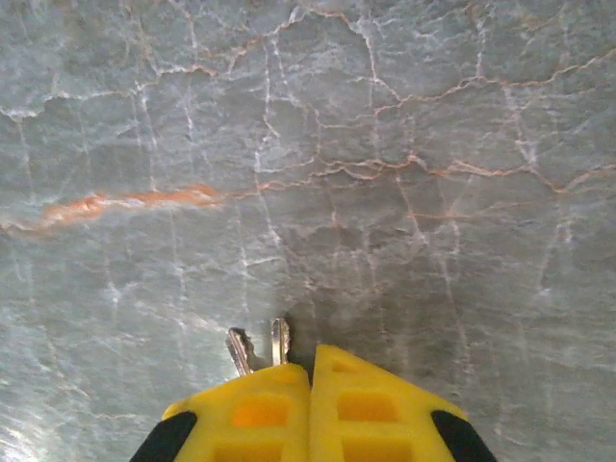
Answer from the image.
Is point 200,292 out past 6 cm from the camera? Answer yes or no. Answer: Yes.
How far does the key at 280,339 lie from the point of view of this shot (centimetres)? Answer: Along the camera's viewing axis, the key at 280,339 is 9.7 cm out.
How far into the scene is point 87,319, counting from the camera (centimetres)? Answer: The photo places point 87,319 at a depth of 10.8 cm.
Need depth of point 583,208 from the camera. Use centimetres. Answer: The z-distance from the camera to point 583,208 is 8.3 cm.
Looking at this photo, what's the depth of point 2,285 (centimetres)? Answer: Relative to the camera, point 2,285 sits at a depth of 11.2 cm.
